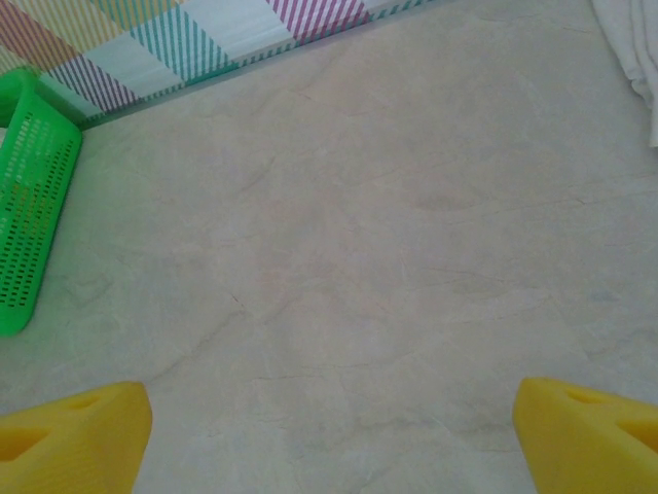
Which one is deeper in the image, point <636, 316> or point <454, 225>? point <454, 225>
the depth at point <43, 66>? approx. 52.4 centimetres
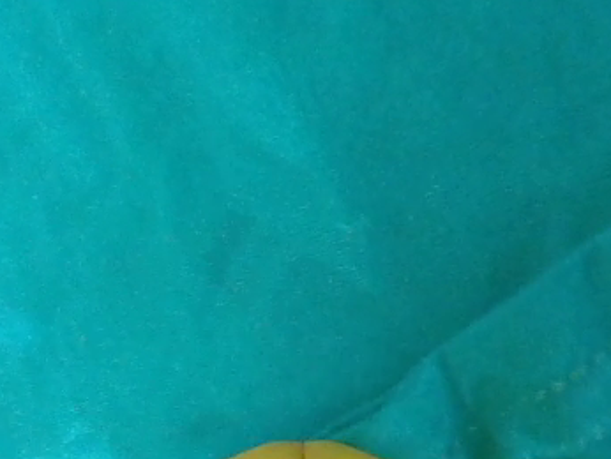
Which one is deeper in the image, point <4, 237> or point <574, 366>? point <4, 237>
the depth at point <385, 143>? approx. 8.5 centimetres
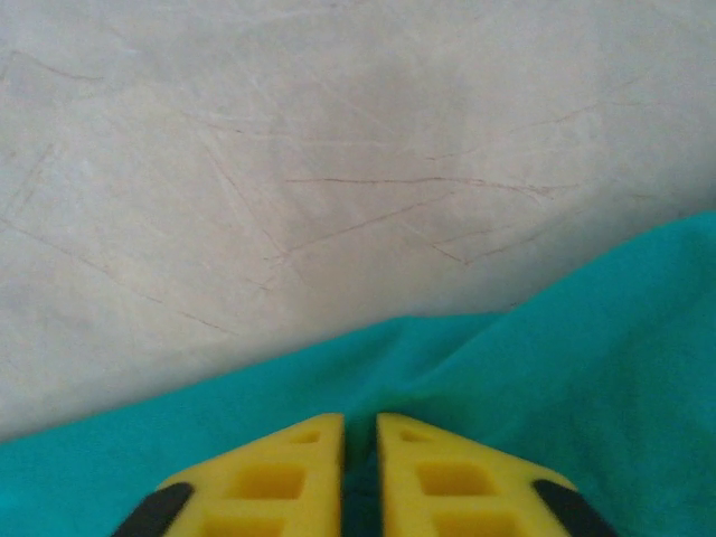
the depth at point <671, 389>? approx. 8.4 centimetres
